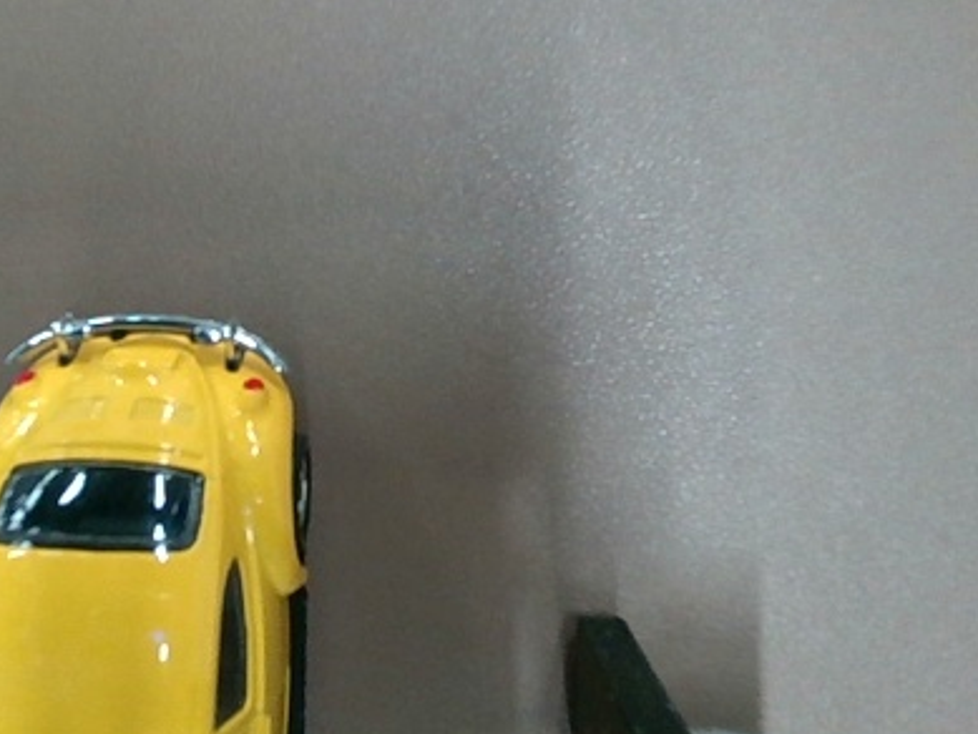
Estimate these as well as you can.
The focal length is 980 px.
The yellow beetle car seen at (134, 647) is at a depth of 11 centimeters.
